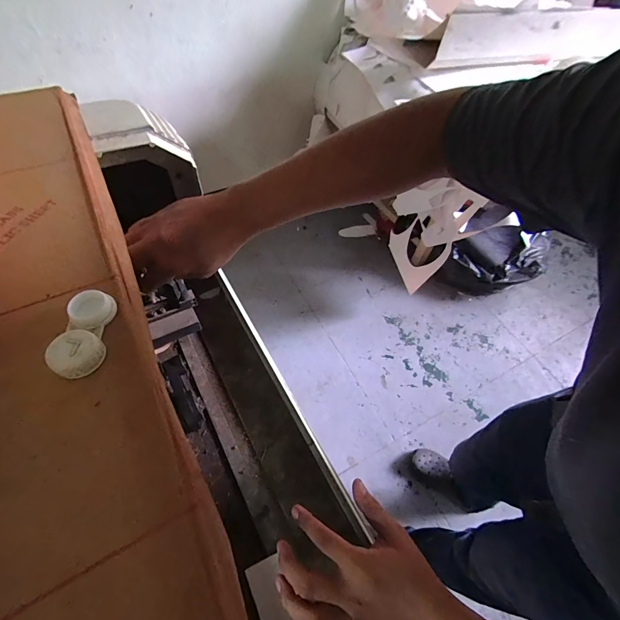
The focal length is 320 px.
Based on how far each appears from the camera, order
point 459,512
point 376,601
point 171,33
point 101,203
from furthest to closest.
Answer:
point 171,33
point 459,512
point 376,601
point 101,203

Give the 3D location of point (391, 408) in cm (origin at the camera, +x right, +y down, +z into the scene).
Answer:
(37.0, 44.6, 145.8)

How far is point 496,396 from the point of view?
1.537 meters

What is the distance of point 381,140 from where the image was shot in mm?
358

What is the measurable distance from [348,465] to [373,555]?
1.035m

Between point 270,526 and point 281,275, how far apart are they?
4.995 ft

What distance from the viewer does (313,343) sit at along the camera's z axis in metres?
1.618

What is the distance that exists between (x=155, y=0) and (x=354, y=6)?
0.971 m

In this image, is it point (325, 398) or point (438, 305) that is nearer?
point (325, 398)

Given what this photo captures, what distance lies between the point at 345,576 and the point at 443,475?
3.698 ft

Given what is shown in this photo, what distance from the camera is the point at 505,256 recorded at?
5.798 ft

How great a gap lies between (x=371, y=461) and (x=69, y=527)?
4.396 ft

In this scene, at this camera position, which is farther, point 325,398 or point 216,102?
point 216,102

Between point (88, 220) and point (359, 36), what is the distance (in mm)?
1884

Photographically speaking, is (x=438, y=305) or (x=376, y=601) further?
(x=438, y=305)

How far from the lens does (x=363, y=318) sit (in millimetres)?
1724

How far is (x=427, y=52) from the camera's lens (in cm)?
132.4

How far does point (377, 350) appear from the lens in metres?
1.629

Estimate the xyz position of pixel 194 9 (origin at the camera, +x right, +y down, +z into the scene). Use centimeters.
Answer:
(-48.3, -125.5, 134.3)

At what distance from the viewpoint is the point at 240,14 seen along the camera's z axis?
1421mm

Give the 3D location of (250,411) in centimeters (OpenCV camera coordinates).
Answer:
(-9.4, 16.0, 50.9)

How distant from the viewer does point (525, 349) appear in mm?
1726

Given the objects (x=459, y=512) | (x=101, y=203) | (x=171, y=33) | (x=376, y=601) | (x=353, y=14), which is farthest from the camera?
(x=353, y=14)
